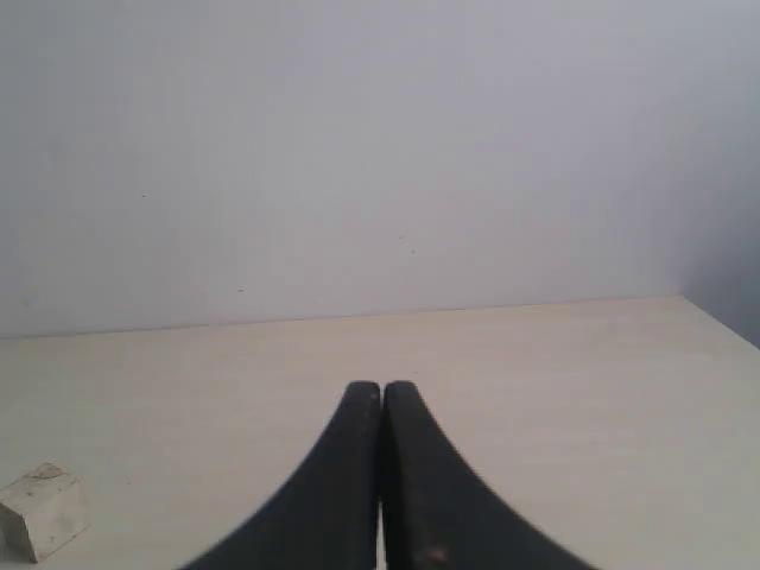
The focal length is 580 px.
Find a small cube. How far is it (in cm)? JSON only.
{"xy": [43, 507], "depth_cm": 37.5}
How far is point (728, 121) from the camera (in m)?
0.644
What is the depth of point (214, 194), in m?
0.633
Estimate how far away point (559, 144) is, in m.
0.640
